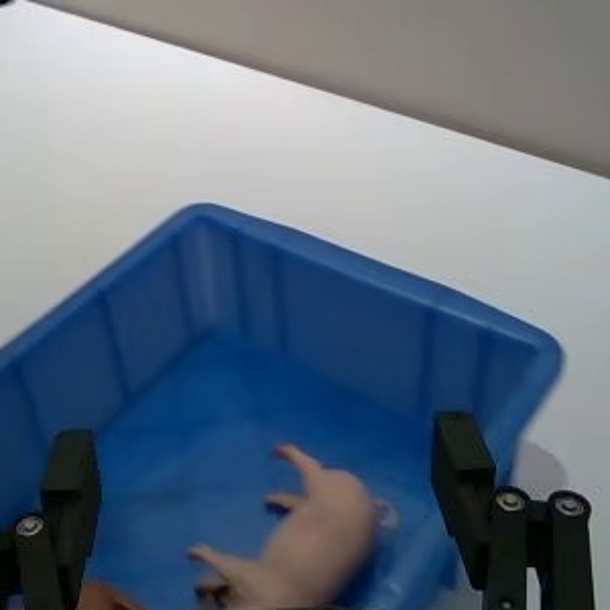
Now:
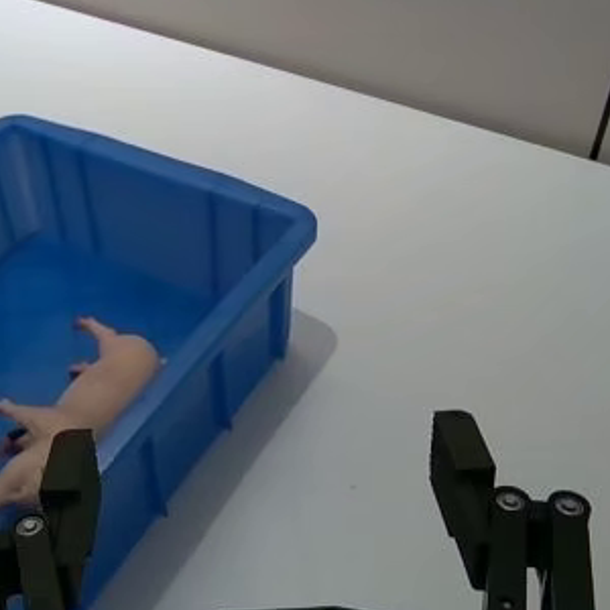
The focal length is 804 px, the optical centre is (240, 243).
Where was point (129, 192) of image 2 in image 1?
[330, 297]
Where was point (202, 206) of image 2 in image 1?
[417, 321]
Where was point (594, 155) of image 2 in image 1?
out of view
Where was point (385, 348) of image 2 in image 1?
out of view
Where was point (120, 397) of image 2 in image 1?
[335, 551]
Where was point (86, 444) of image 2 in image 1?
on the gripper
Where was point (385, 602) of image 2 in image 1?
out of view
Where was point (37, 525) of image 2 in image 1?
on the gripper
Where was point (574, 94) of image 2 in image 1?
out of view
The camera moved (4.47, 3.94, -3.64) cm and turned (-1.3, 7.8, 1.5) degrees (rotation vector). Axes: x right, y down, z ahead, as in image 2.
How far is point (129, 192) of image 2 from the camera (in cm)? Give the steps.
In image 1: (330, 297)
Lens distortion: small
With the camera's turn undone = (330, 297) rotated by (1.3, -7.8, -1.5) degrees = (221, 277)
Disparity in x = 221 - 129 = 92 px
Pixels from centre = 221 - 240 = -19 px
Depth = (focal length * move right - pixels from centre * move ahead) / disparity = (804 * 4.47 - (-19) * (-3.64)) / 92 = (3593.88 - 69.16) / 92 = 3524.72 / 92 = 38.3 cm
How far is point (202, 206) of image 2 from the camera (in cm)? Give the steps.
In image 1: (417, 321)
Lens distortion: small
With the camera's turn undone = (417, 321) rotated by (1.3, -7.8, -1.5) degrees = (306, 298)
Disparity in x = 306 - 202 = 104 px
Pixels from centre = 306 - 240 = 66 px
Depth = (focal length * move right - pixels from centre * move ahead) / disparity = (804 * 4.47 - 66 * (-3.64)) / 104 = (3593.88 - (-240.24)) / 104 = 3834.12 / 104 = 36.9 cm
